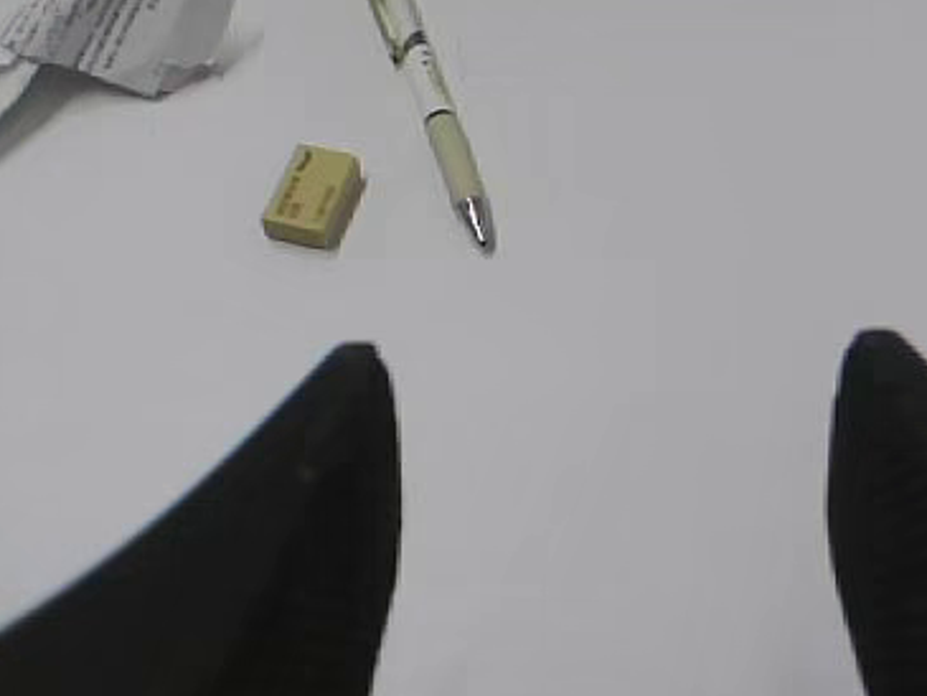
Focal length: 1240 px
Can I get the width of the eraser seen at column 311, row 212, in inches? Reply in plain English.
Roughly 1.0 inches.
